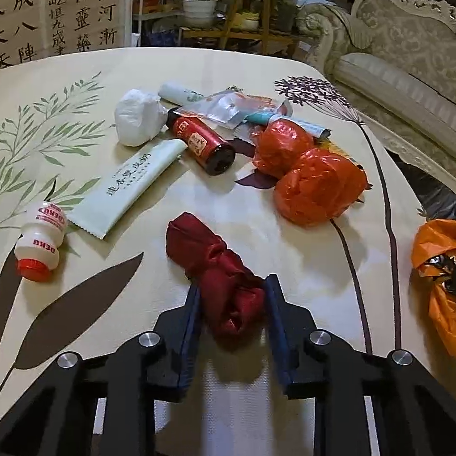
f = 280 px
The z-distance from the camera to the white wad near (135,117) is 176 mm.
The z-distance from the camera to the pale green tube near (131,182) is 158 mm.
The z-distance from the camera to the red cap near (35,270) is 108 mm.
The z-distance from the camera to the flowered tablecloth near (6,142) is 183 mm.
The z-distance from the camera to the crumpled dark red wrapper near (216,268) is 119 mm.
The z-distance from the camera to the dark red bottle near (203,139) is 180 mm.
